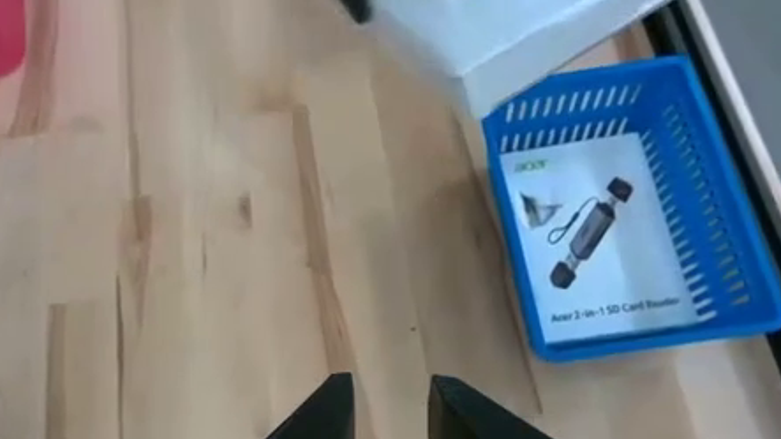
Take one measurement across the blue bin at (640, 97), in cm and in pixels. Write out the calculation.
Physical span ≈ 11.7 cm
Opposite edges: (506, 240), (740, 185)
Apparent span = √((740 - 506)² + (240 - 185)²) = 240 px
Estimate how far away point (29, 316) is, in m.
0.349
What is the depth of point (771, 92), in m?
1.249
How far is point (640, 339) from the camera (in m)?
0.262
